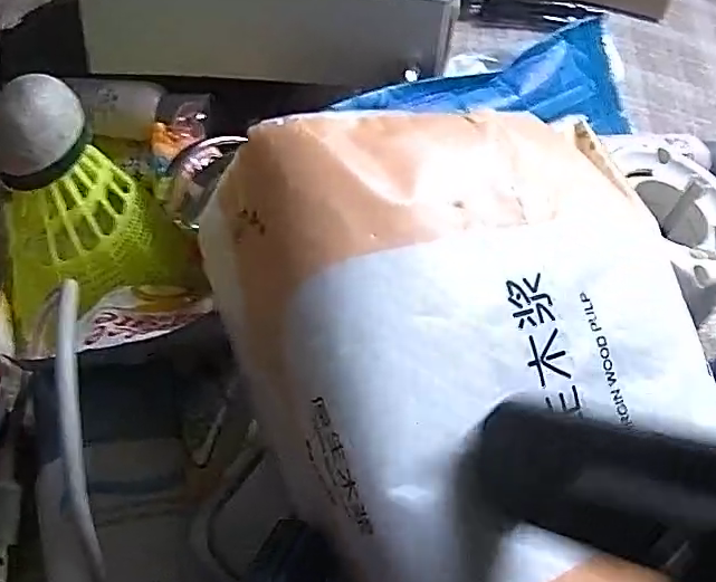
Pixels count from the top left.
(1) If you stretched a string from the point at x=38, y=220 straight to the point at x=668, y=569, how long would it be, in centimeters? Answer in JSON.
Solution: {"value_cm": 15.9}
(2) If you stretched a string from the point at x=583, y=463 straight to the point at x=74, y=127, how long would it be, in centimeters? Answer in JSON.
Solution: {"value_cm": 13.7}
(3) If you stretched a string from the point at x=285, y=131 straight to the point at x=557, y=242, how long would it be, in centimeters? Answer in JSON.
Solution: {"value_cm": 4.8}
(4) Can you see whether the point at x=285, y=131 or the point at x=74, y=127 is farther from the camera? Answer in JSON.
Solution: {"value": "point at x=74, y=127"}
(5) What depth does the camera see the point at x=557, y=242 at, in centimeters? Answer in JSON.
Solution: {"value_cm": 11.0}
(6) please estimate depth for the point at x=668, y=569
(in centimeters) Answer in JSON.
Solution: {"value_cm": 6.9}
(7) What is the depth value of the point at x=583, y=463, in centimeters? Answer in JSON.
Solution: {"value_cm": 8.4}
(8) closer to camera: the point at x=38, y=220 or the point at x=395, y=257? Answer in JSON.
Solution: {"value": "point at x=395, y=257"}
